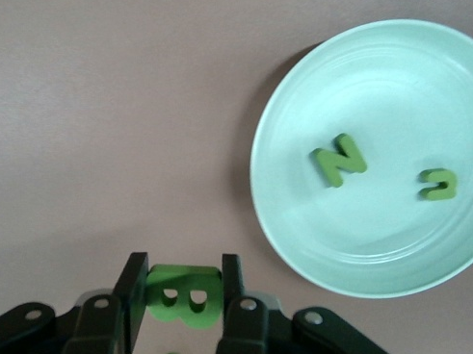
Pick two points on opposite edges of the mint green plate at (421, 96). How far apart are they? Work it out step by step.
Actual size ≈ 19.7 cm
Opposite edges: (381, 21), (381, 297)
Size in the image = 297 − 21 = 276 px
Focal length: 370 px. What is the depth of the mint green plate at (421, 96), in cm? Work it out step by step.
Depth = focal length × actual size ÷ size in the image = 370 × 19.7 ÷ 276 = 26.4 cm
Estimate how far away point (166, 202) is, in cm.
28.3
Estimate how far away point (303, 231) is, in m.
0.280
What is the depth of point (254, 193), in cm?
25.6
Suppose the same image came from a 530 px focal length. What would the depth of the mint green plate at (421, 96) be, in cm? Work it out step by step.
Depth = focal length × actual size ÷ size in the image = 530 × 19.7 ÷ 276 = 37.8 cm
